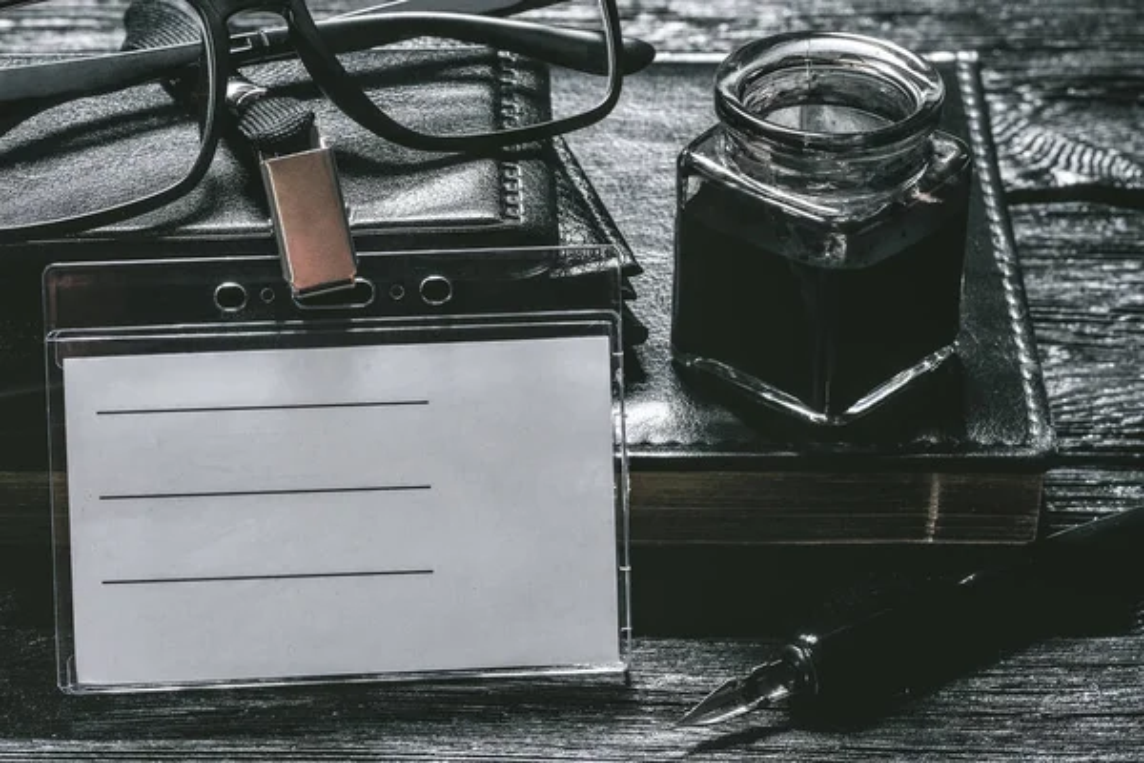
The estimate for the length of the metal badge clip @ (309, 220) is 25 millimetres.
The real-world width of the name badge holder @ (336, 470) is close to 102 millimetres.
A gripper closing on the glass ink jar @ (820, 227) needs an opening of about 53 millimetres.
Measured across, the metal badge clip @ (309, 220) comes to 13 millimetres.
